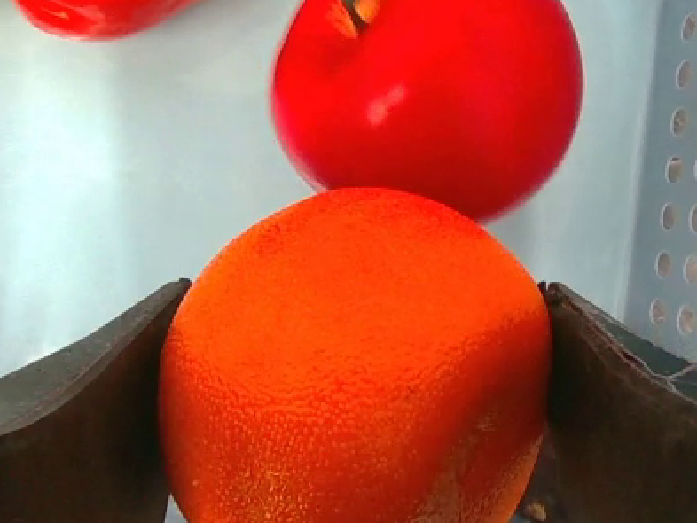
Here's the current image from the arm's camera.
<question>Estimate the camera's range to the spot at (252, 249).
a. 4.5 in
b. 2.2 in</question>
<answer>a.</answer>
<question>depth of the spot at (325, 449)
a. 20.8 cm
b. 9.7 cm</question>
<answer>b.</answer>
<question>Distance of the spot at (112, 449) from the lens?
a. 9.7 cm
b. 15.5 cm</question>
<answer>a.</answer>
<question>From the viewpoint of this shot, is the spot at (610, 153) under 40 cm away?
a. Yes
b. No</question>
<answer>a.</answer>
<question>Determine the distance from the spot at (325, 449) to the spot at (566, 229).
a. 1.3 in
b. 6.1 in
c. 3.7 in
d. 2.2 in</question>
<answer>b.</answer>
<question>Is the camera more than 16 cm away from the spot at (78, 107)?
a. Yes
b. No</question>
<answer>a.</answer>
